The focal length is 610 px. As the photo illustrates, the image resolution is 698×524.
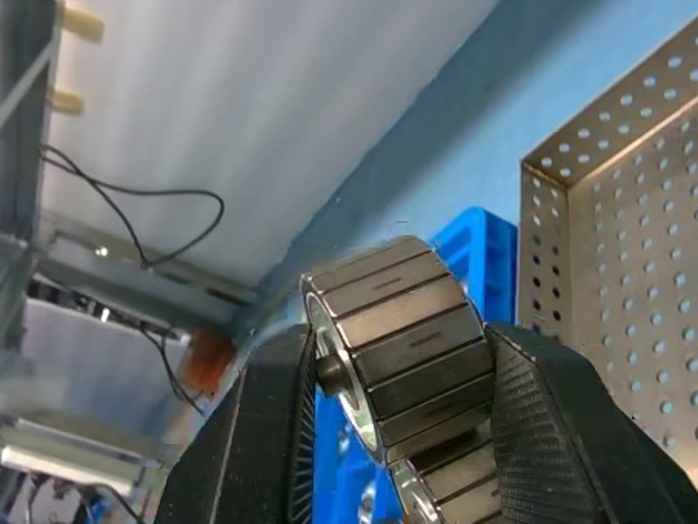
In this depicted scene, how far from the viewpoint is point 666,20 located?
1.227 feet

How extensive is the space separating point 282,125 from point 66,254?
508mm

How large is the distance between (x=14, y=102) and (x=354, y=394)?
610 millimetres

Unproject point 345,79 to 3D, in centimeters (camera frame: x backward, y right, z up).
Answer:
(-70.4, -0.5, 21.1)

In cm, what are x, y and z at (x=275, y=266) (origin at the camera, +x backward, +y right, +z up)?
(-100.7, -12.2, -0.8)

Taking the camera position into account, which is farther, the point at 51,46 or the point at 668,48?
the point at 51,46

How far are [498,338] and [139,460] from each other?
3.372 feet

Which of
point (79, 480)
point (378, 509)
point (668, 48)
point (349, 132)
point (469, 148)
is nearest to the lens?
point (668, 48)

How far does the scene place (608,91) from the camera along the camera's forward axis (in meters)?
0.328

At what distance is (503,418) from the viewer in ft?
0.300

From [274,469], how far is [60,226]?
1.005 meters

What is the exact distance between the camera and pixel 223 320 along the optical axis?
115.6cm

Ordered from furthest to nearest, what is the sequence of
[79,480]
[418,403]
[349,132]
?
[79,480], [349,132], [418,403]

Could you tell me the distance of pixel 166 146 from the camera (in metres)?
0.819

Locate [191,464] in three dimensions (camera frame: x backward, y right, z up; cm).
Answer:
(-6.7, -1.8, -2.3)

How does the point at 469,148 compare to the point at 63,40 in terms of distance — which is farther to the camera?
the point at 63,40

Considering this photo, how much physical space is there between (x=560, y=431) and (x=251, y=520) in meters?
0.036

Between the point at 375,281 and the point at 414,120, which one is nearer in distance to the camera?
the point at 375,281

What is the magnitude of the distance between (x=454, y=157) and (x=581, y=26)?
151 mm

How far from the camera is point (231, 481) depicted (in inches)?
2.51

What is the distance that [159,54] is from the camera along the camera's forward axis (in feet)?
2.289

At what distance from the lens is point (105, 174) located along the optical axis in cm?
87.2

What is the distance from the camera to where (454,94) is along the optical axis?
24.20 inches
